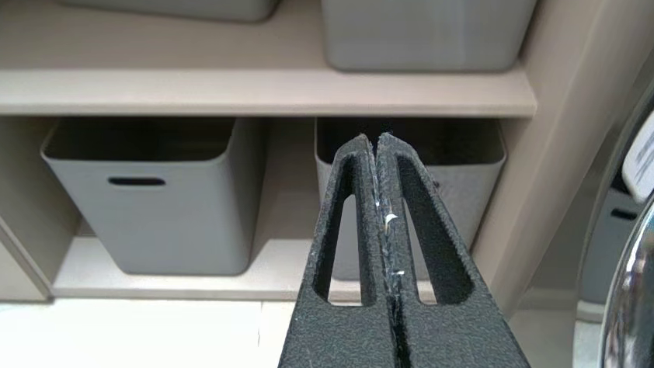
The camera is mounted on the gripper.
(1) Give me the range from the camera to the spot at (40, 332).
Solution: That's 864 millimetres.
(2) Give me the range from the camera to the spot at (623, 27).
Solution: That's 435 millimetres.
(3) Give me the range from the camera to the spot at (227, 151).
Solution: That's 675 millimetres.
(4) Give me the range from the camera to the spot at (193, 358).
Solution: That's 835 millimetres.
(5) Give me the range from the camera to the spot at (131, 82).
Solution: That's 605 millimetres.
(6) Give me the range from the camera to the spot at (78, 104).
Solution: That's 581 millimetres.
